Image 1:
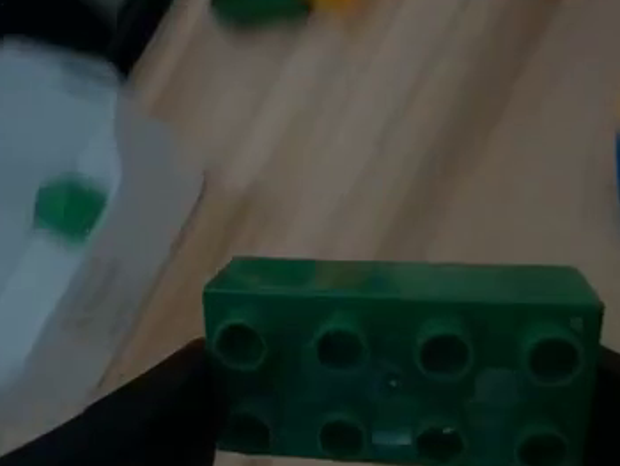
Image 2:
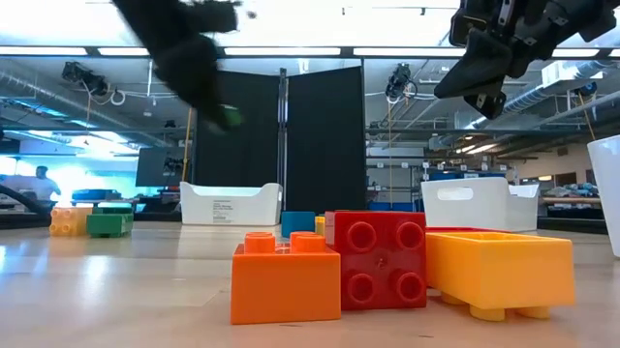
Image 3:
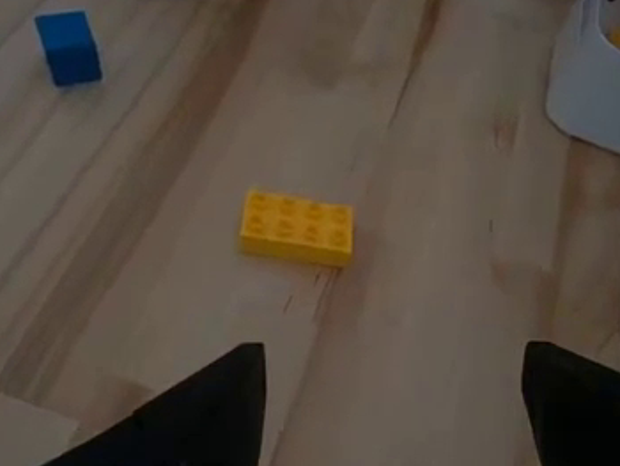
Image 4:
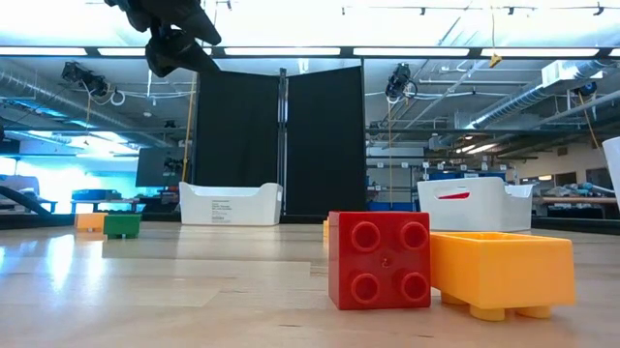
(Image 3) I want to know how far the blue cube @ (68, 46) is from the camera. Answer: Around 0.343 m.
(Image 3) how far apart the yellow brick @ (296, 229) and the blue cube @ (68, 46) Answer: Close to 0.179 m.
